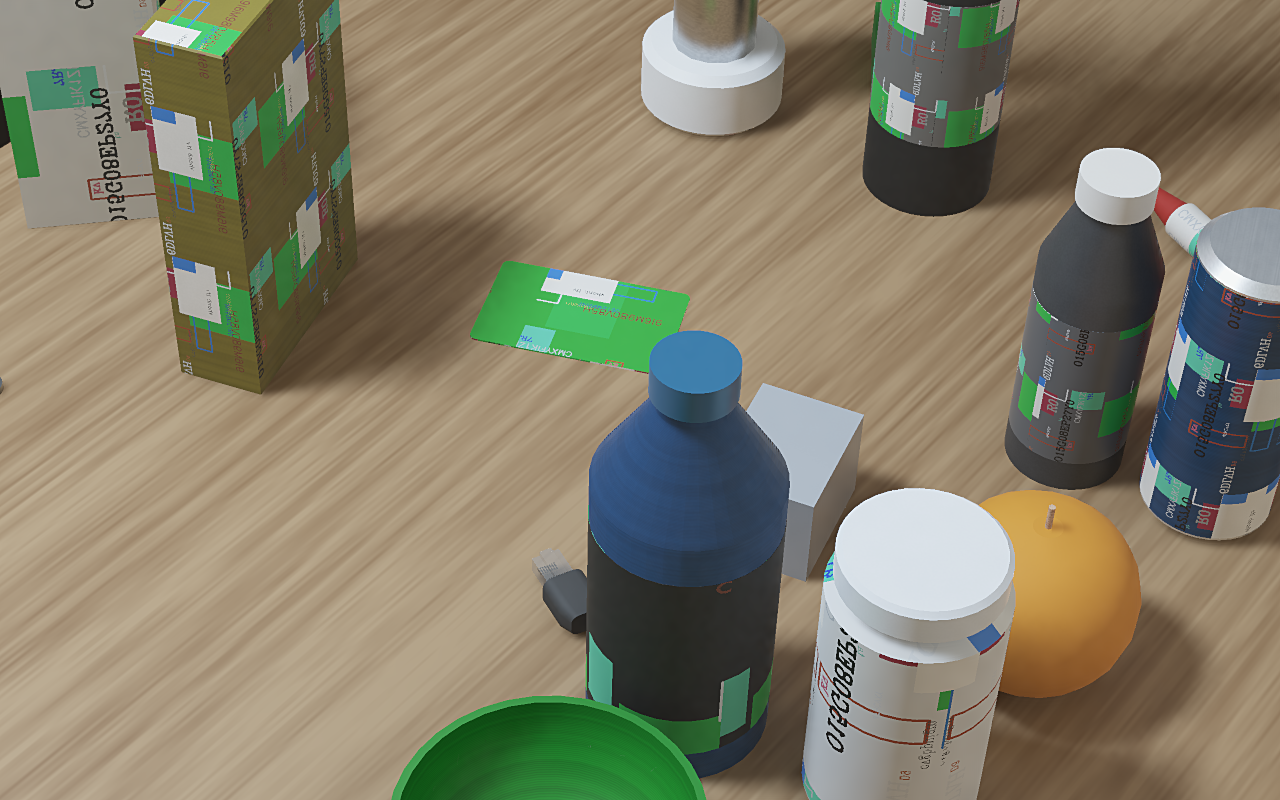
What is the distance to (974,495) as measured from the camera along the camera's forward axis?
0.97 metres

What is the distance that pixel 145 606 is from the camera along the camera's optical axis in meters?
0.92

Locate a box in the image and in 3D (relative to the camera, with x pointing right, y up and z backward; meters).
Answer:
[248, 175], at (-0.153, 0.087, -0.934)

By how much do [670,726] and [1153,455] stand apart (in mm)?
239

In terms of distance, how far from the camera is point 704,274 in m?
1.07

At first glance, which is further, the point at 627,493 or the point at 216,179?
the point at 216,179

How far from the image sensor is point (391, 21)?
1.20m

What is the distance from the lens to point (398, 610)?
3.016 ft

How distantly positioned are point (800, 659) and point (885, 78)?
11.57 inches

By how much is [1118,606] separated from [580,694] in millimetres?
200

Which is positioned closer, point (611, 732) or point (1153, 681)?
point (611, 732)

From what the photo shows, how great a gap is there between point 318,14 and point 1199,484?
0.39 m

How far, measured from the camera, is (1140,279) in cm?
90.6

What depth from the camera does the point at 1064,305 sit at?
0.91m

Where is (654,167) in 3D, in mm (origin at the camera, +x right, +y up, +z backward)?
(7, 109, -1122)

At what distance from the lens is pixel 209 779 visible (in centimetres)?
85.9

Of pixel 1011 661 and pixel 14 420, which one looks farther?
pixel 14 420

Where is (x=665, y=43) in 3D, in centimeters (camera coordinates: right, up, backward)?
(1.2, 16.9, -113.5)
